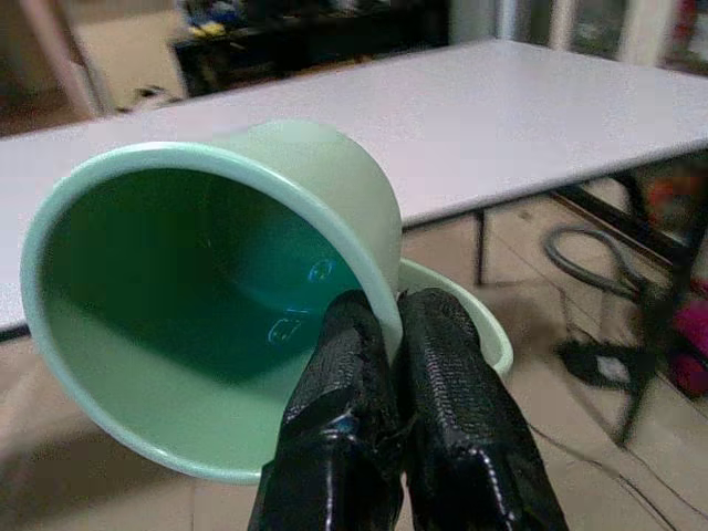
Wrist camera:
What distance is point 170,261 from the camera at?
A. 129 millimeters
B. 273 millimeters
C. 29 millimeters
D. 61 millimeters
A
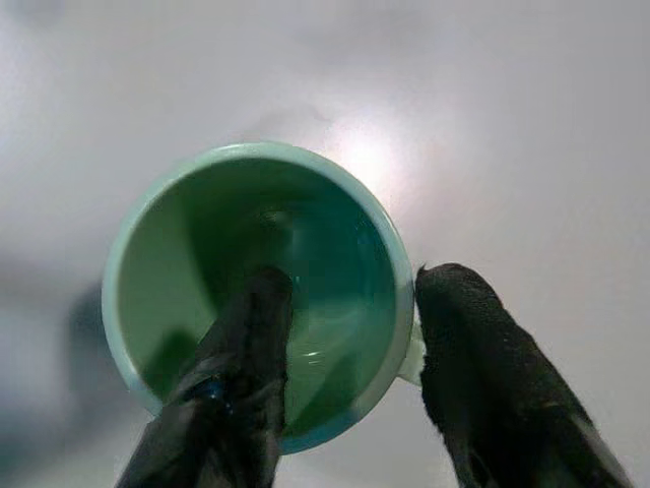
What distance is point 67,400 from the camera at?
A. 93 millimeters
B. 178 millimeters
B
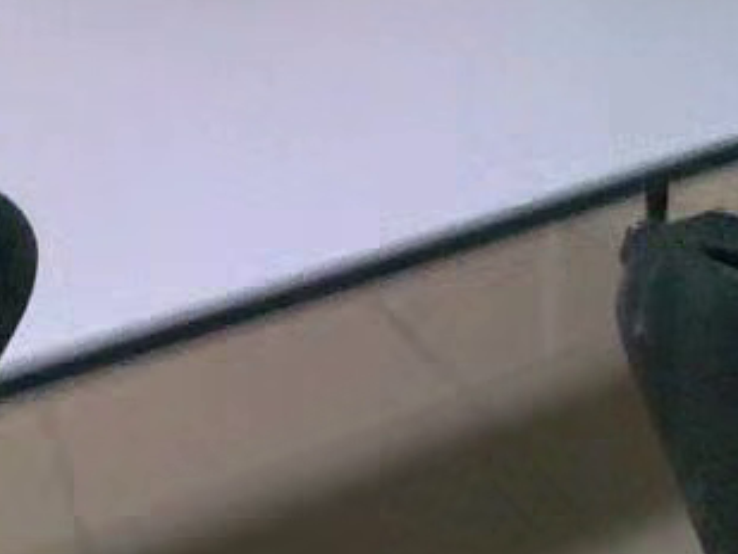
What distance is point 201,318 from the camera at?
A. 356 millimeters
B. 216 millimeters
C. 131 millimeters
A
